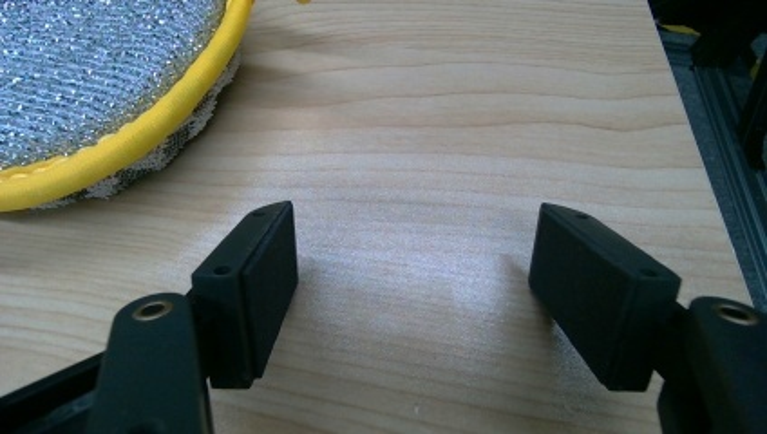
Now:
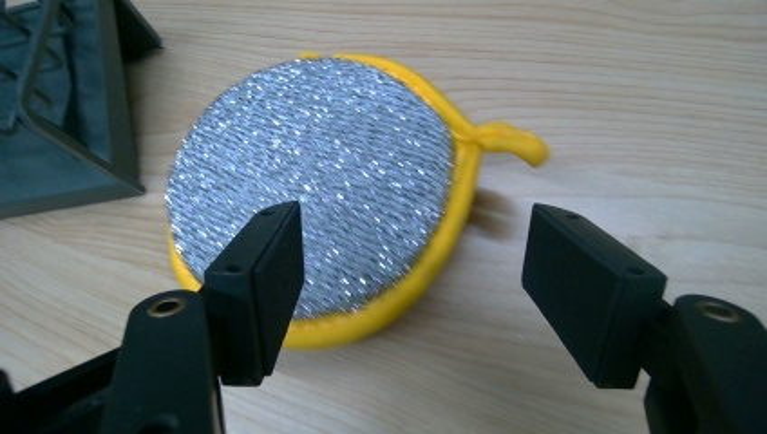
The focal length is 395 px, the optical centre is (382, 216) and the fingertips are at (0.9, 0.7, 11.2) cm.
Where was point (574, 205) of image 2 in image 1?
[372, 75]
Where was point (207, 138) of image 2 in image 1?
out of view
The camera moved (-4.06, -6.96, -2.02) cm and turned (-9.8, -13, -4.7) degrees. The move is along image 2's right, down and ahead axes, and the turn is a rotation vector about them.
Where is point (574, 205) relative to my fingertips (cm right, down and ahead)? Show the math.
In image 1: (372, 75)
Lens distortion: small
Corrected for the turn = (372, 75) rotated by (9.8, 13, 4.7) degrees = (482, -8)
Parallax in y = -8 − 205 = -213 px
Pixels from centre = -8 − 216 = -224 px
Depth = (focal length × move down − pixels from centre × move ahead) ÷ parallax = (395 × (-6.96) − (-224) × (-2.02)) ÷ (-213) = (-2749.2 − 452.48) ÷ (-213) = -3201.68 ÷ (-213) = 15.0 cm
Right of the camera = (x − centre x) × depth ÷ focal length = (574 − 382) × 15.0 ÷ 395 = 7.3 cm
Down from the camera = (y − centre y) × depth ÷ focal length = (205 − 216) × 15.0 ÷ 395 = -0.4 cm
Offset = (right, down, depth) − fingertips = (7.3, -0.4, 15.0) − (0.9, 0.7, 11.2) = (6.4, -1.1, 3.8) cm
Between the fingers? no
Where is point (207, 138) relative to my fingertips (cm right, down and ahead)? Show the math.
In image 1: out of view, so can't triangulate
Depth by eye ≈ 15.1 cm
Right of the camera = (x − centre x) × depth ÷ focal length = (207 − 382) × 15.1 ÷ 395 = -6.7 cm
Down from the camera = (y − centre y) × depth ÷ focal length = (138 − 216) × 15.1 ÷ 395 = -3.0 cm
Offset = (right, down, depth) − fingertips = (-6.7, -3.0, 15.1) − (0.9, 0.7, 11.2) = (-7.6, -3.7, 3.9) cm
Between the fingers? no
